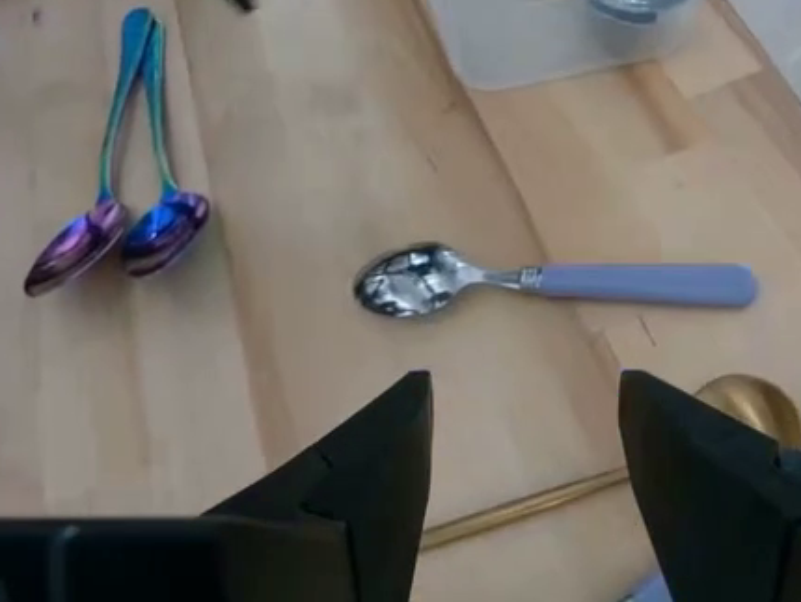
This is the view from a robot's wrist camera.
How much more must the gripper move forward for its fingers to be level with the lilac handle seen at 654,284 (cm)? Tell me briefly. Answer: 13 cm more.
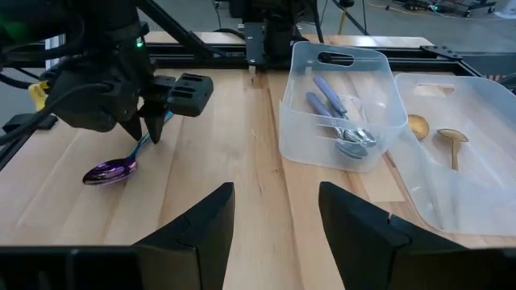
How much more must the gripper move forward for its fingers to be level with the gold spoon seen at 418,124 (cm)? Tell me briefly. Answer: 26 cm more.
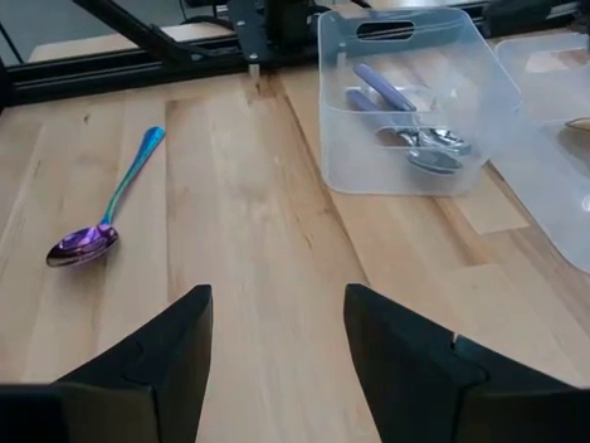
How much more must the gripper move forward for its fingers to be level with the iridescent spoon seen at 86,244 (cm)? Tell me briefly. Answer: 18 cm more.
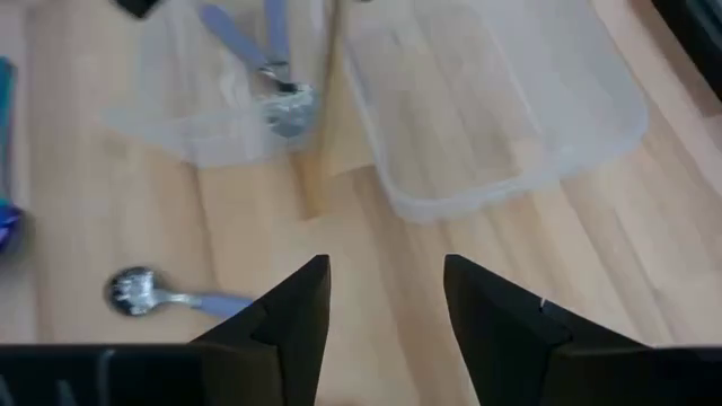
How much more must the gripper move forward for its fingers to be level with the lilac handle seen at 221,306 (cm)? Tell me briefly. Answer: 12 cm more.
